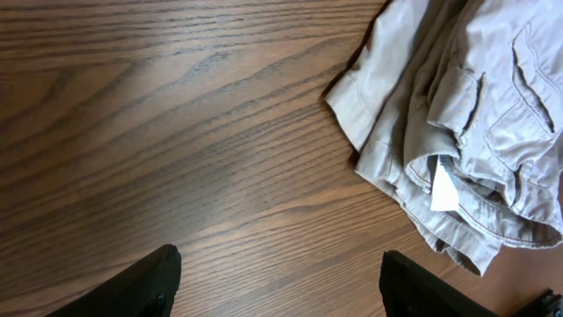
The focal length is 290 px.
Which object has the greater depth, point (85, 244) or point (422, 181)?
Answer:
It would be point (422, 181).
Where along the depth axis is point (325, 151), counting from the camera?
Answer:
It's about 23.2 cm away.
please estimate depth for point (451, 119)
Answer:
Looks like 20.5 cm.
